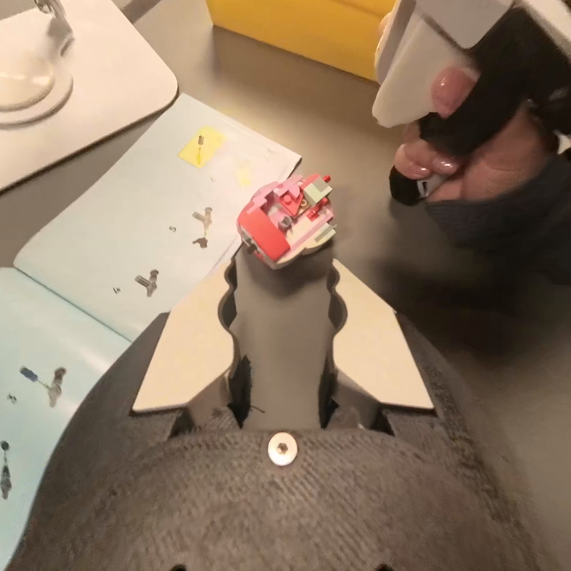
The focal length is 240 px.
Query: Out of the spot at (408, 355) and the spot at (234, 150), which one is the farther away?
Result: the spot at (234, 150)
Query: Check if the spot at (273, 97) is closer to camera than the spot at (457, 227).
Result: no
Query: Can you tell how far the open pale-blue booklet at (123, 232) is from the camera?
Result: approximately 181 mm
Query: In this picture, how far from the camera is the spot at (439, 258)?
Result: approximately 192 mm
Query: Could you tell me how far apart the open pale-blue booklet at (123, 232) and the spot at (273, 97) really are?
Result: approximately 179 mm
